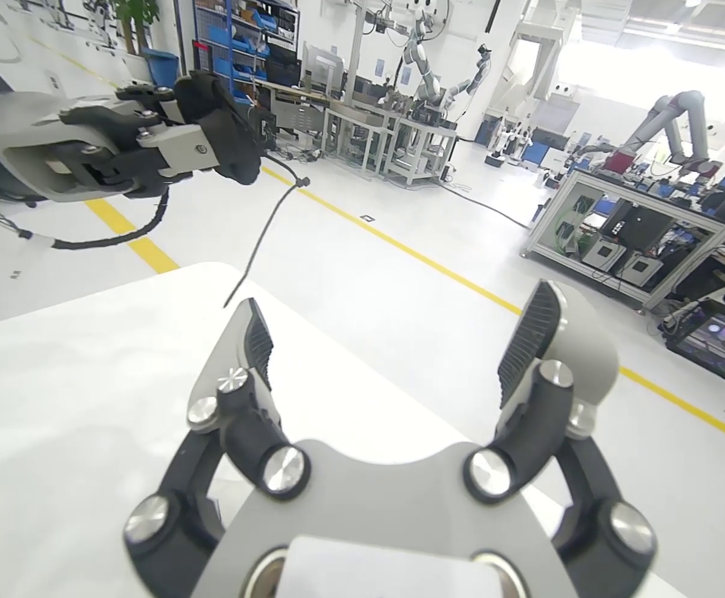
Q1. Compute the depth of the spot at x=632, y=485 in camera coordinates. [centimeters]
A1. 108.9 centimeters

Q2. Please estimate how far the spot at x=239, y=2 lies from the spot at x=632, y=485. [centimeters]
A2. 632.3 centimeters

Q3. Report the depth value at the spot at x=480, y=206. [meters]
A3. 3.806 meters

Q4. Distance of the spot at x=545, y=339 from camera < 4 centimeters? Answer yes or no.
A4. no

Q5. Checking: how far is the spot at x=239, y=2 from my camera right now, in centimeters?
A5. 370.9 centimeters

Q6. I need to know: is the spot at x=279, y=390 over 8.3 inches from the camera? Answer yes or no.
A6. yes

